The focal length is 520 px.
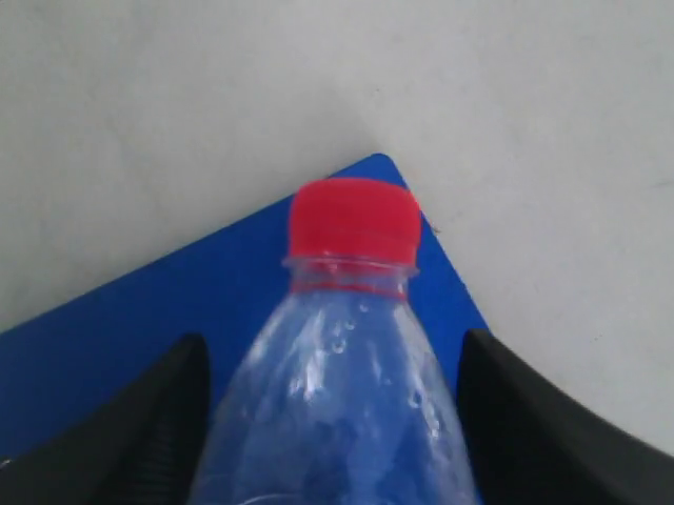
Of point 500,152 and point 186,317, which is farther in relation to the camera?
point 500,152

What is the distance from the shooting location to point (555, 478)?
7.3 centimetres

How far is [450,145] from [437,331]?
6.3 centimetres

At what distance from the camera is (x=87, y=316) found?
0.449ft

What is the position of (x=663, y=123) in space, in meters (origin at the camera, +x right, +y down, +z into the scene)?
(0.116, -0.038, 0.185)

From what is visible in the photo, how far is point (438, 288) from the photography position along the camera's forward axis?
0.15m

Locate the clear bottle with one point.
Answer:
[337,390]

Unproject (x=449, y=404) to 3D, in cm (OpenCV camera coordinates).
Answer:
(2.4, 3.6, 10.9)

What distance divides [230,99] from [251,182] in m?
0.03

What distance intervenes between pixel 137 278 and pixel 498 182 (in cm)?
11.7

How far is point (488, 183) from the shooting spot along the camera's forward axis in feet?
0.57

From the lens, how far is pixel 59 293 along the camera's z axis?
154 millimetres

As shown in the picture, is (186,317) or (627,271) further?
(627,271)

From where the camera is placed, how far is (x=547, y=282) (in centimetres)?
17.3

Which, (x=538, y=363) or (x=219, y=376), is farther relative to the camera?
(x=538, y=363)

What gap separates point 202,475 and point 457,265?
3.93 inches

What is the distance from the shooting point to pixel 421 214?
159 mm

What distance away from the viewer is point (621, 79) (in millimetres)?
186
